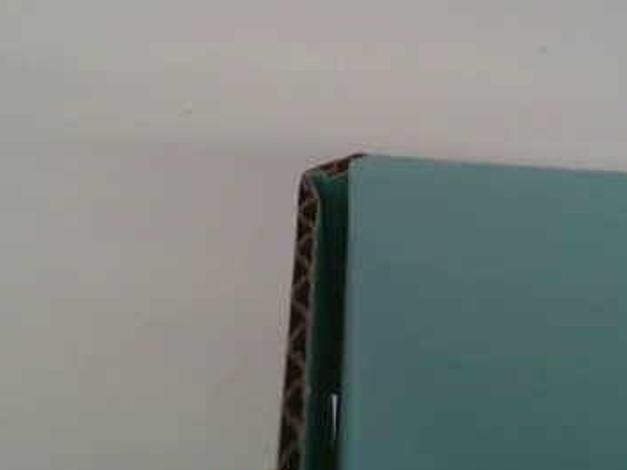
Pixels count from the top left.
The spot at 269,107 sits 329 mm from the camera.
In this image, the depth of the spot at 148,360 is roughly 250 mm.
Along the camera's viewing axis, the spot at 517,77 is 362 mm out.
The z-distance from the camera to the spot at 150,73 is 334 mm.
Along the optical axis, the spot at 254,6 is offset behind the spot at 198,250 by 92 mm.
